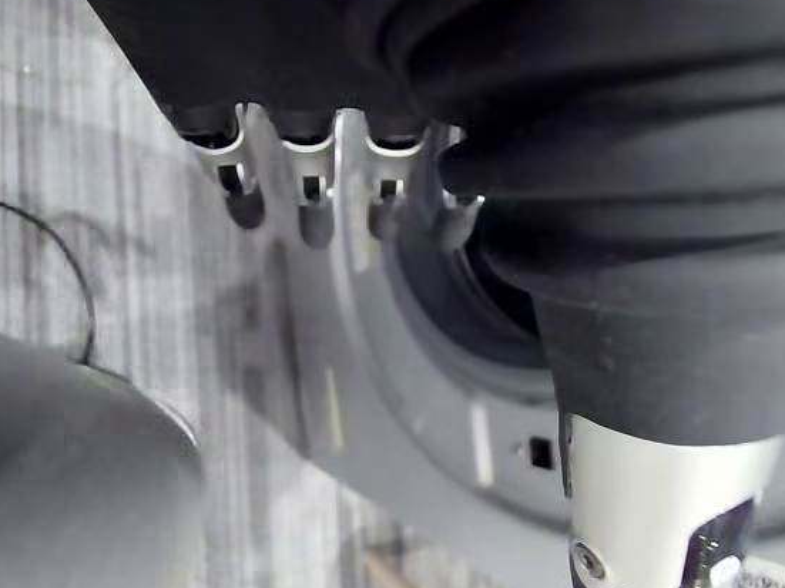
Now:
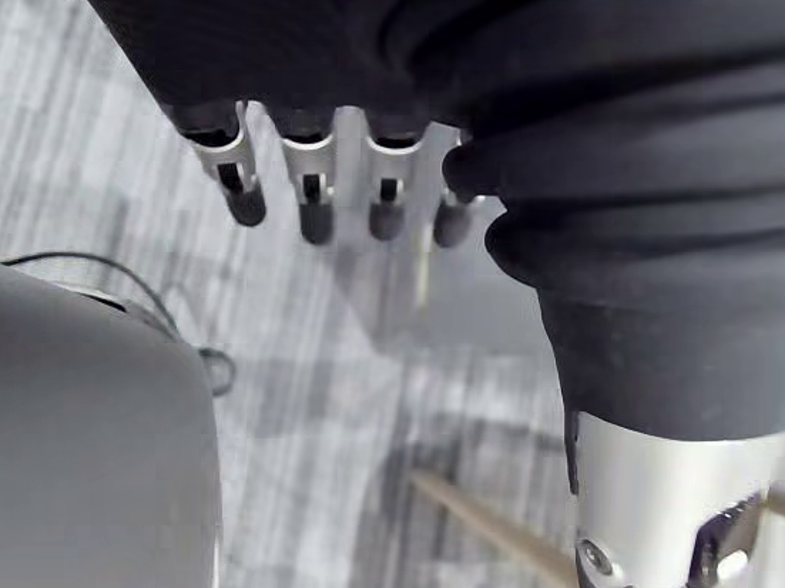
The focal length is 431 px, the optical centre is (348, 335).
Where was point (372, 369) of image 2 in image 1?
[306, 476]
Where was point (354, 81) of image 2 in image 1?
on the gripper
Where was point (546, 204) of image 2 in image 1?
on the gripper
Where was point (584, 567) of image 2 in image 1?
on the gripper
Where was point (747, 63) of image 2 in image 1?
on the gripper
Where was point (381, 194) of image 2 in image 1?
on the gripper
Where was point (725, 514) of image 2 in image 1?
on the gripper
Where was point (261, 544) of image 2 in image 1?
out of view
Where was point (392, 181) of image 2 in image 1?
on the gripper
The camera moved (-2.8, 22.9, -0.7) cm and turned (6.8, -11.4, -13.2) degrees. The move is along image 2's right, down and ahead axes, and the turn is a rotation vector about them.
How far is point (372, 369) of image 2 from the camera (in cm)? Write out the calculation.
Same point in image 1: (306, 476)
Lens distortion: small
Without the rotation = (306, 476) rotated by (-6.8, 11.4, 13.2) degrees = (353, 530)
Parallax in y = 530 − 369 = 161 px
Pixels from centre = 530 − 335 = 195 px
Depth = (focal length × move down − pixels from centre × move ahead) ÷ parallax = (431 × 22.9 − 195 × (-0.7)) ÷ 161 = (9869.9 − (-136.5)) ÷ 161 = 10006.4 ÷ 161 = 62.2 cm
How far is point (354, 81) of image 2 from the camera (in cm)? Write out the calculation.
Same point in image 1: it moves with the camera, so can't triangulate
Depth ≈ 9.3 cm
